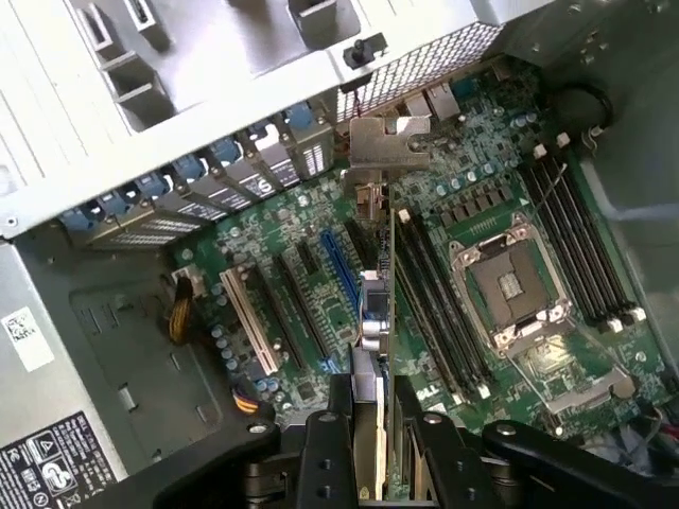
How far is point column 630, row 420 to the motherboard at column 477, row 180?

0.231 m

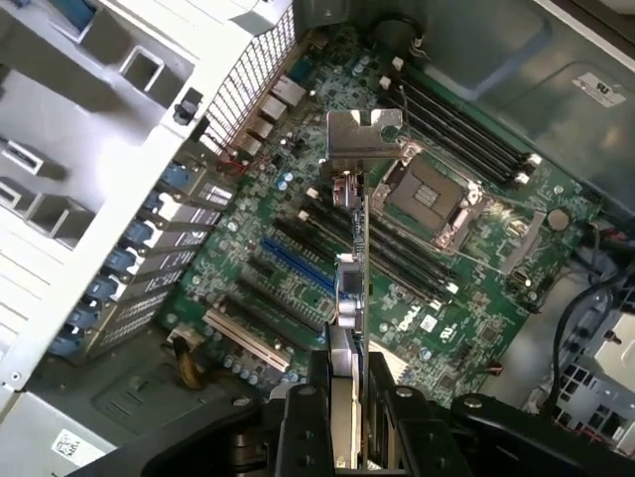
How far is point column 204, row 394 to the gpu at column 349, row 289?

0.216 m

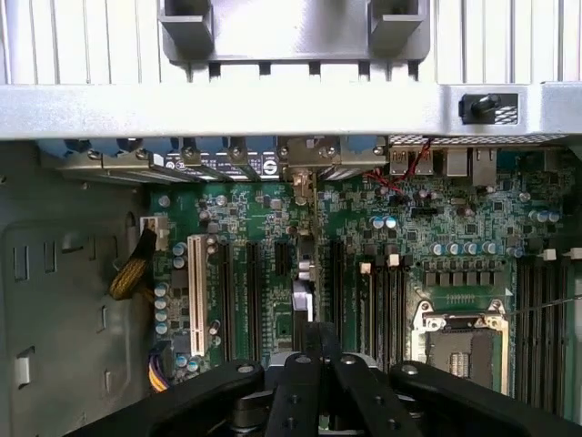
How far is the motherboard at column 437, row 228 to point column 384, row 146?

0.137 m

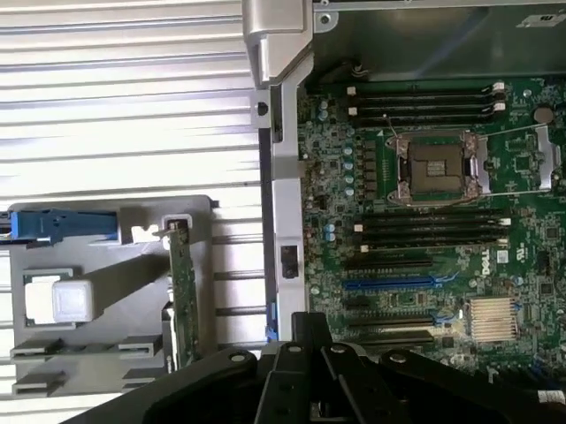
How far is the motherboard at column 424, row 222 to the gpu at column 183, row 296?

0.247 m

